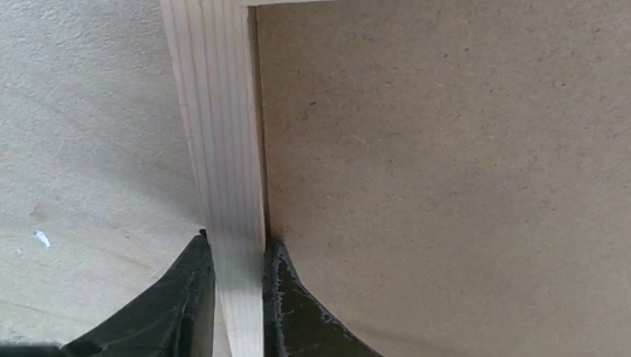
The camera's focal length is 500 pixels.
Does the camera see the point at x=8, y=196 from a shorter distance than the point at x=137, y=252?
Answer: yes
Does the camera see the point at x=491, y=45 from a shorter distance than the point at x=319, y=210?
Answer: yes
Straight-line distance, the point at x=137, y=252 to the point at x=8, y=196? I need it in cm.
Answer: approx. 4.2 centimetres
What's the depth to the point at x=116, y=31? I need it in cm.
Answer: approx. 10.4 centimetres
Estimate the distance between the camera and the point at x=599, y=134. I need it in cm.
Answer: approx. 12.3 centimetres
